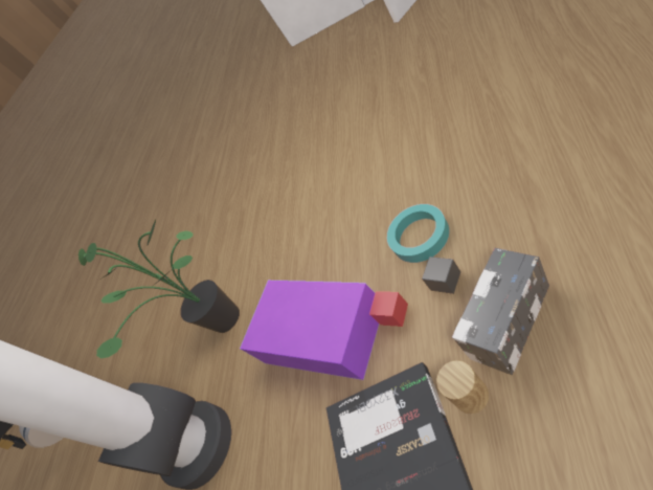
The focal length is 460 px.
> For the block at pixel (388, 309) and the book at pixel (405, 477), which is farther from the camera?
The block.
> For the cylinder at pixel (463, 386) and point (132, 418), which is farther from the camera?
Point (132, 418).
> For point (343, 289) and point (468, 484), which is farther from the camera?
Point (343, 289).
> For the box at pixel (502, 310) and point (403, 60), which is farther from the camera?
Point (403, 60).
